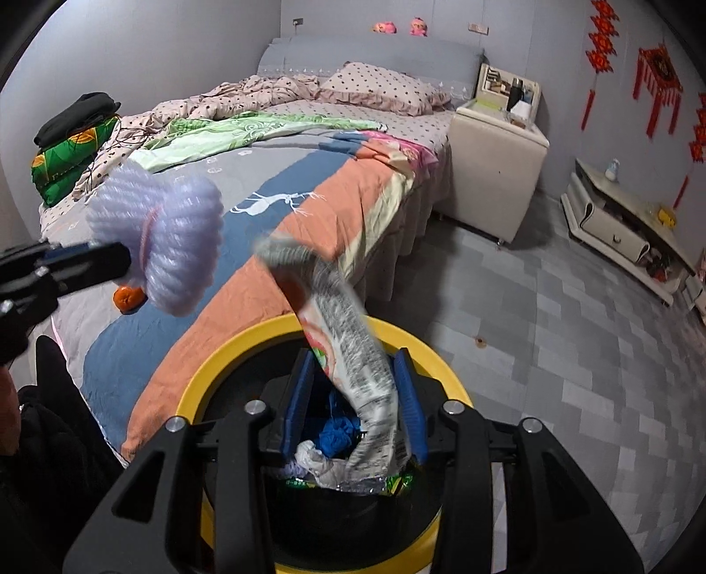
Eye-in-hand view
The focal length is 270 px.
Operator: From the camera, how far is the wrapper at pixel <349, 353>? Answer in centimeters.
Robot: 12.5 centimeters
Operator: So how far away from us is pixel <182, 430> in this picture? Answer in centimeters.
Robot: 6.0 centimeters
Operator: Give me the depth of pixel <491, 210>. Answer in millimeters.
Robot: 1155 millimeters
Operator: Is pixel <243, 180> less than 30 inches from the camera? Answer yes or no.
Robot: yes
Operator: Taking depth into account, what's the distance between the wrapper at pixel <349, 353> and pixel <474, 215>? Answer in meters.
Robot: 1.311 meters
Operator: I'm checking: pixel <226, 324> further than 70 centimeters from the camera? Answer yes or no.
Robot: no
